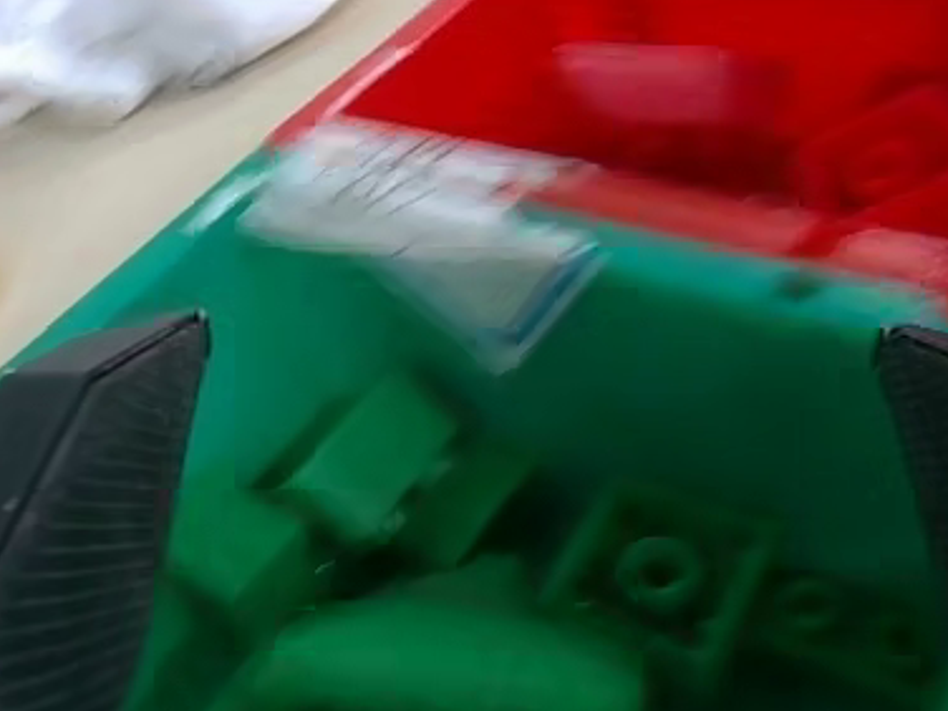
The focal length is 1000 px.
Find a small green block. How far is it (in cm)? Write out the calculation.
Position in the image: (389, 439)
Opposite edges: (324, 526), (432, 399)
Size in the image = √((432 − 324)² + (526 − 399)²) = 167 px
Actual size ≈ 3.6 cm
Distance = focal length × actual size / size in the image = 1000 × 3.6 / 167 = 21.6 cm
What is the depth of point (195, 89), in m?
0.449
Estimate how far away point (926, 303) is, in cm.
15.2
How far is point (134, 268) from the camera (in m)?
0.200
